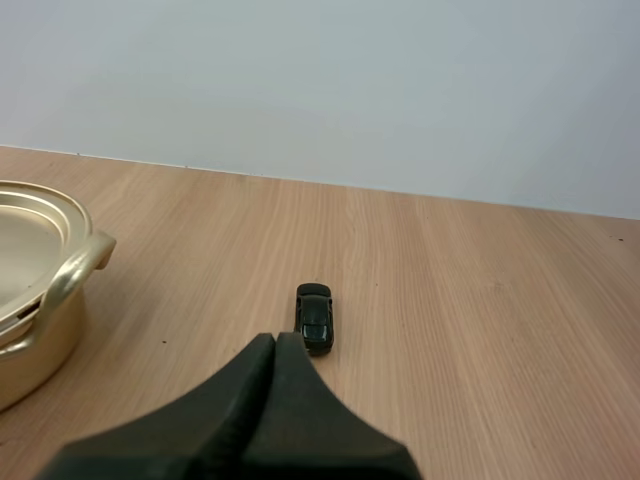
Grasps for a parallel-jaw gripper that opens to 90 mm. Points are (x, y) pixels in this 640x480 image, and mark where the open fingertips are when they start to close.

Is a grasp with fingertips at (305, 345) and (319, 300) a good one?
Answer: No

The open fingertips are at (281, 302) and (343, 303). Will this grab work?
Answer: Yes

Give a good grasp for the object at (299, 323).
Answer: [[280, 319], [344, 323]]

